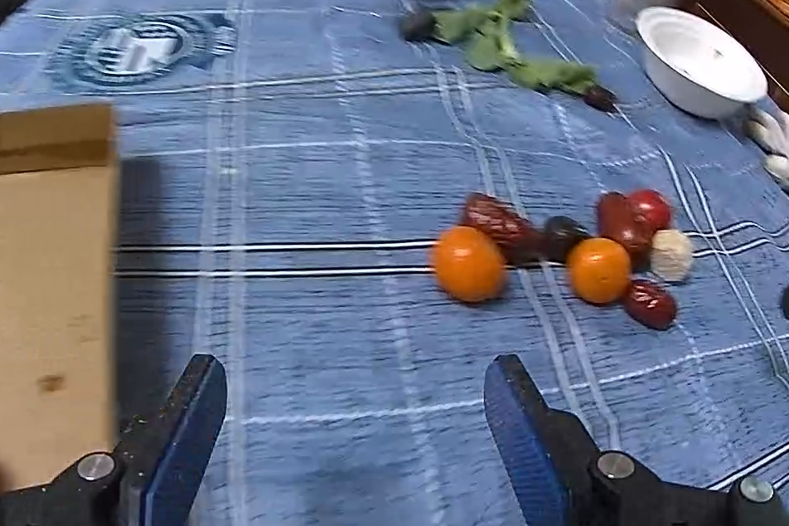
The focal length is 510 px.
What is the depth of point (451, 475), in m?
0.17
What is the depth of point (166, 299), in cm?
21.2
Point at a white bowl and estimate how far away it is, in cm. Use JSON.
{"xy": [701, 70], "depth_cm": 43.2}
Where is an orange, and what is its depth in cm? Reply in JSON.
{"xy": [467, 260], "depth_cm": 21.7}
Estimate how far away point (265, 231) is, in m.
0.25
